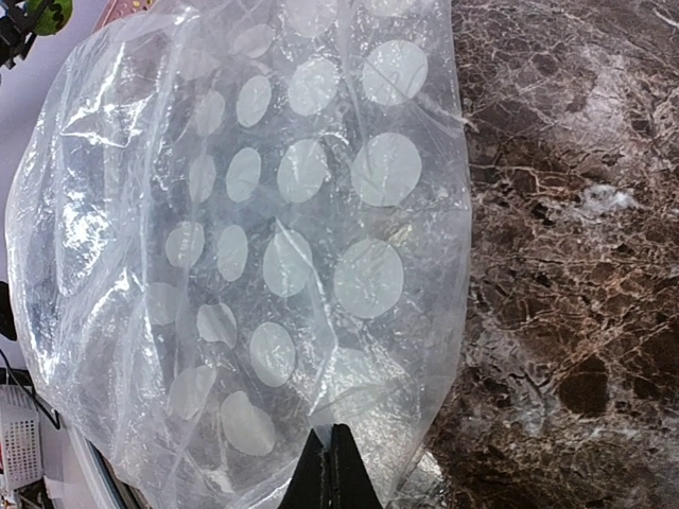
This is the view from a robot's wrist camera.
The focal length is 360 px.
State how much farther from the camera point (415,86) is than point (569,118). Tell me briefly. Depth-wise, point (415,86) exceeds point (569,118) by 36 mm.
State how much farther from the camera point (305,167) is than point (482,365). Tell me briefly. Depth-wise, point (305,167) exceeds point (482,365) by 57 mm.
How far does point (582,155) lie from the point of view of this shot? Tell me briefly. The camera's distance to point (582,155) comes out to 91 mm.
Range to point (451,431)? Tell me briefly. The camera depth at point (451,431) is 103 mm.
If I'm looking through this camera, how far away is point (599,133)? Tell me briefly. The z-distance from the camera to point (599,133) is 88 mm.
